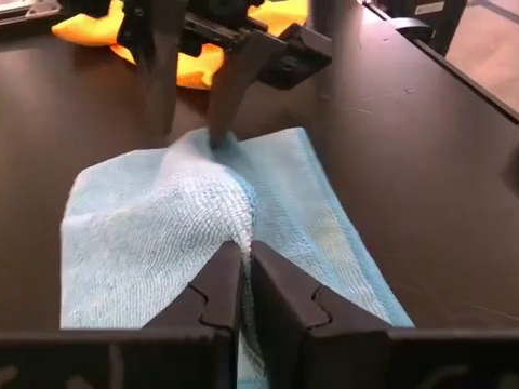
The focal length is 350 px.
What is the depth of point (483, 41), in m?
1.85
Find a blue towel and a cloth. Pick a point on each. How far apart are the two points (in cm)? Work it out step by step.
Blue towel: at (204, 190), depth ≈ 14.4 cm
Cloth: at (84, 30), depth ≈ 39.4 cm
Offset in the image plane ≈ 23.5 cm
Depth offset = 39.4 − 14.4 = 25.0 cm
Straight-line distance = √(offset in the image plane² + depth offset²) = √(23.5² + 25.0²) = 34.3 cm
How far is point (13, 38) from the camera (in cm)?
49.0
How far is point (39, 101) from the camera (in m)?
0.36
